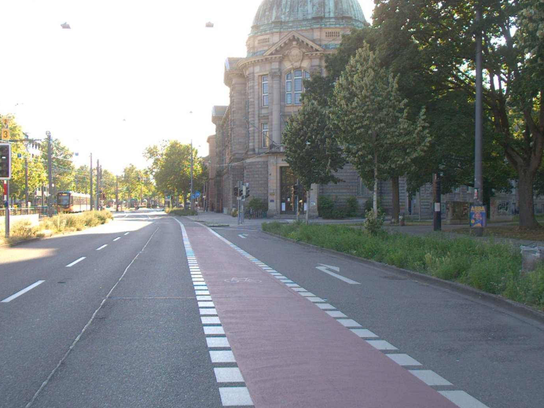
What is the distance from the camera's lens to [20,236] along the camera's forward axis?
24422 millimetres

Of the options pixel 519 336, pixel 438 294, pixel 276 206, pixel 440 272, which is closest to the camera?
pixel 519 336

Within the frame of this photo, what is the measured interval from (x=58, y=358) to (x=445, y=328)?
4.87 metres

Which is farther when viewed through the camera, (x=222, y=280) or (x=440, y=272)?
(x=440, y=272)

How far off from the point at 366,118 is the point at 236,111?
188 ft

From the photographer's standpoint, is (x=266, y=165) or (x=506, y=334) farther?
(x=266, y=165)

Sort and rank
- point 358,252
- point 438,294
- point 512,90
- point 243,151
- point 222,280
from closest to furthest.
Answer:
1. point 438,294
2. point 222,280
3. point 358,252
4. point 512,90
5. point 243,151

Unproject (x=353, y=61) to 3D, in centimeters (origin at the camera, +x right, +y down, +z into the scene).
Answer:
(306, -512, 2407)

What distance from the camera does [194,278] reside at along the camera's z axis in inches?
517

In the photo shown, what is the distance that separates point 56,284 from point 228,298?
3.63m

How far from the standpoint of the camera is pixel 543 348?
23.6 feet

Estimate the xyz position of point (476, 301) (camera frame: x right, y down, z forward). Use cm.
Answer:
(347, 157, 1083)

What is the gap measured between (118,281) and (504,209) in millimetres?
38405

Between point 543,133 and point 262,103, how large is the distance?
154 feet

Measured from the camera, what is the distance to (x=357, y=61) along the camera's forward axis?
24.2 meters

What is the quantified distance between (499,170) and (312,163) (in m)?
11.1

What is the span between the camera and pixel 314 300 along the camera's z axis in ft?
33.7

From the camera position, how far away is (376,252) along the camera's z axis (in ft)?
60.4

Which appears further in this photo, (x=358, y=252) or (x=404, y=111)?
(x=404, y=111)

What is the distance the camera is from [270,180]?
6964 cm

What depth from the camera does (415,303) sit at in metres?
10.5

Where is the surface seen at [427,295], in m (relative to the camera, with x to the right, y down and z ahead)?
(2.78, 1.56, 11.43)

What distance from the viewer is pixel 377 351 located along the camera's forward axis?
682 centimetres
